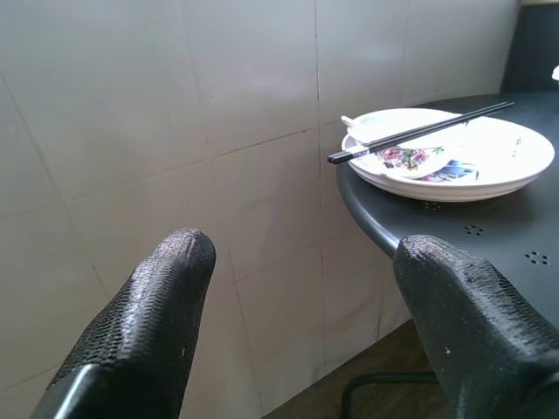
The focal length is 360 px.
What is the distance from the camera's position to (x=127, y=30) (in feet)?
1.278

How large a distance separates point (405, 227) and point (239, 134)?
279 millimetres

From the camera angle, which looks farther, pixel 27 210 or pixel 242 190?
pixel 242 190

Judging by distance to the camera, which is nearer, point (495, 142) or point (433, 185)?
point (433, 185)

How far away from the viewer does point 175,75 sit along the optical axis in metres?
0.435

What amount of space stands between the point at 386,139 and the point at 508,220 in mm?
139

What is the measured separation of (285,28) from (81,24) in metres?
0.252

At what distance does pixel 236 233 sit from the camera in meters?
0.588

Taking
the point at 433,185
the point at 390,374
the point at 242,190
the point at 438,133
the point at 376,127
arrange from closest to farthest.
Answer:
1. the point at 433,185
2. the point at 438,133
3. the point at 376,127
4. the point at 242,190
5. the point at 390,374

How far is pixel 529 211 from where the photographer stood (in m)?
0.338

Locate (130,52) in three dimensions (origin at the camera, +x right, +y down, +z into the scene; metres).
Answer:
(-0.171, -0.177, 0.399)

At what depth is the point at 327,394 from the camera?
0.911m

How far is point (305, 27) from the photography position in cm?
50.4

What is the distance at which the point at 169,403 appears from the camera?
0.066 m

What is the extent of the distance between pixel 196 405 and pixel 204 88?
641mm

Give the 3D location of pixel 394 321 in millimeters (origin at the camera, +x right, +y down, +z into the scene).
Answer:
(324, 324, 1018)

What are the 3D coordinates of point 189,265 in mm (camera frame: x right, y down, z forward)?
(-21, 13, 83)

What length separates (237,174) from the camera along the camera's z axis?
1.772 feet

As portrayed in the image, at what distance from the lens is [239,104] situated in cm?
49.6

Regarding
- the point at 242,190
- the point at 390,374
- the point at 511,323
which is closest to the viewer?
the point at 511,323

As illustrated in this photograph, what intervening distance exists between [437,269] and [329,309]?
2.595 feet

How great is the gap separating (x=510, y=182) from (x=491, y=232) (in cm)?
5.5

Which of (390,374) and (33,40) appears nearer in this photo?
(33,40)
